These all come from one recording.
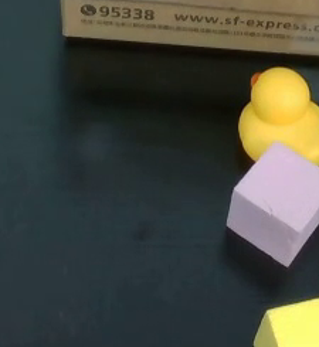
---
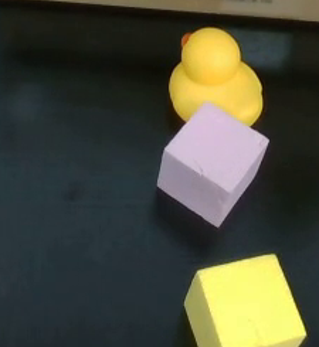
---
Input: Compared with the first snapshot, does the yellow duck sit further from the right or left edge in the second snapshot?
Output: right
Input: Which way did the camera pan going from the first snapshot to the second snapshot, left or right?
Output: right
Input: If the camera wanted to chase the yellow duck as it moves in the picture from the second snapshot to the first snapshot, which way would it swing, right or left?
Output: right
